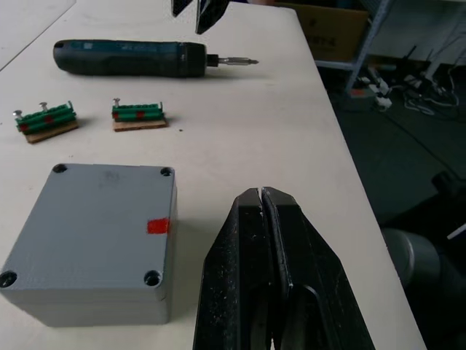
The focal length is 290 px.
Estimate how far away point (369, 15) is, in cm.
139.9
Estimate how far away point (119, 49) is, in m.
0.313
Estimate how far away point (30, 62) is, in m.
0.336
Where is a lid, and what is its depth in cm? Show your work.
Location: (95, 218)
Edge pixels: (21, 232), (167, 237)
Span in pixels = sqrt((167 - 21)**2 + (237 - 232)**2) = 146 px
Actual span ~ 7.0 cm
Distance = focal length * actual span / span in pixels = 290 * 7.0 / 146 = 13.9 cm
